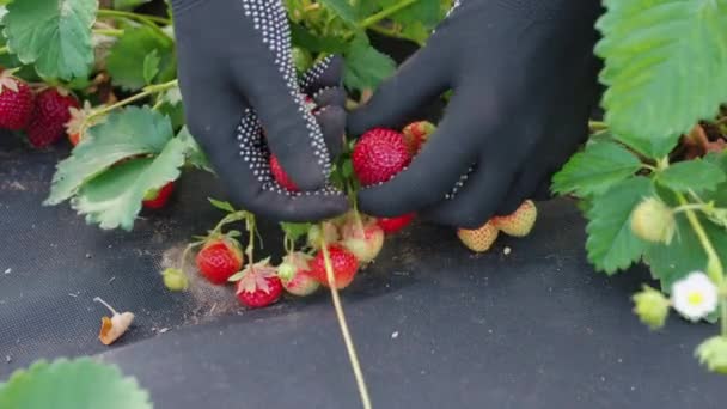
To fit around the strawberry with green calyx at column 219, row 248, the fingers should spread 0.030 m.
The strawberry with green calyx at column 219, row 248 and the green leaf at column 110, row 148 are 0.077 m apart.
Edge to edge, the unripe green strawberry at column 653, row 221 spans 0.021 m.
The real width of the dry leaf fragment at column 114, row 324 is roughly 0.017 m.
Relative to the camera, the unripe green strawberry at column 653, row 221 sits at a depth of 0.654 m.
